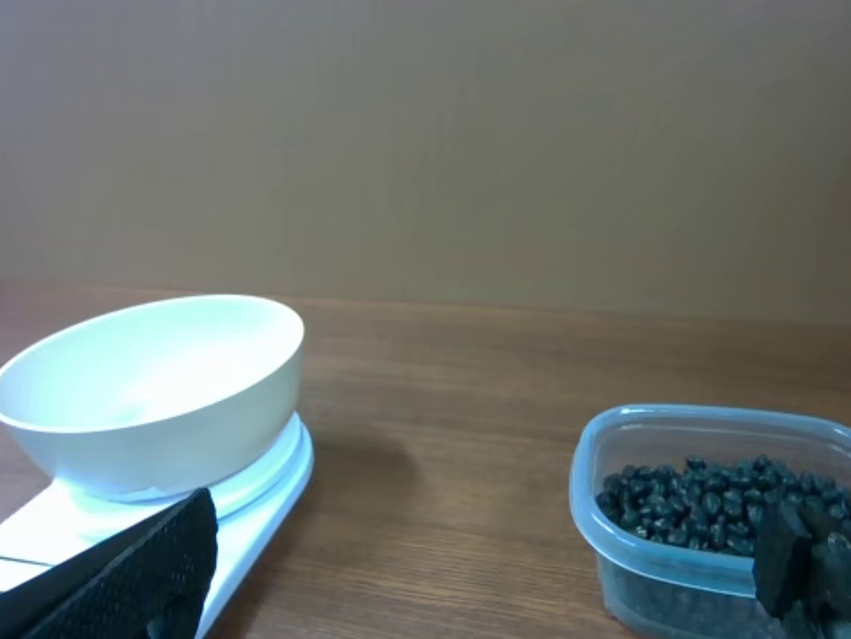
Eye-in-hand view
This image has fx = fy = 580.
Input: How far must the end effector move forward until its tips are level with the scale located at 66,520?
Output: Around 174 millimeters forward.
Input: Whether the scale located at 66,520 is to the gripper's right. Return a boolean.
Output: false
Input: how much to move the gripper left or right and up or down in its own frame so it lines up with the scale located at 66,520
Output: Move 247 millimeters left and 169 millimeters down.
